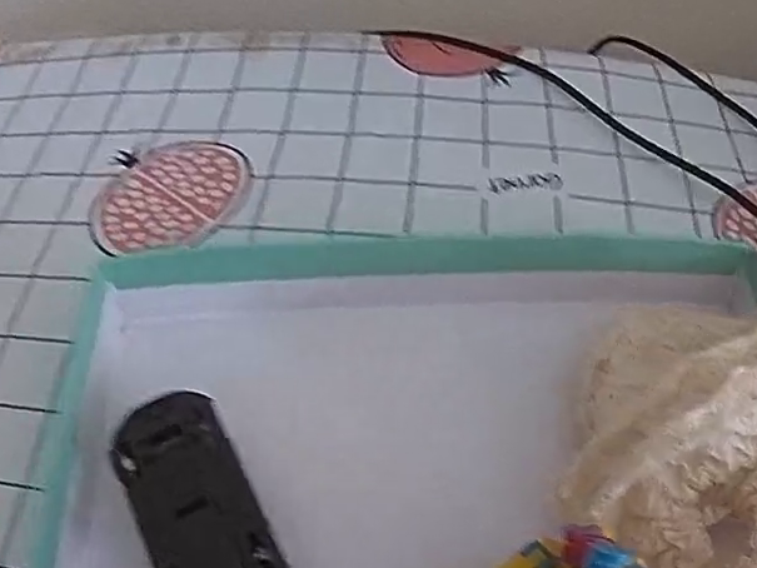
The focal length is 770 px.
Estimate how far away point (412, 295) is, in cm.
25.9
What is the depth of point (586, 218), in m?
0.29
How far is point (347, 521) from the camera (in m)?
0.22
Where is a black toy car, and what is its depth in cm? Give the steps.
Location: (200, 531)
Edge pixels: (142, 547), (256, 494)
Apparent size = √((256 − 142)² + (547 − 494)²) = 126 px
Real size ≈ 3.5 cm
Distance = focal length × real size / apparent size = 770 × 3.5 / 126 = 21.4 cm
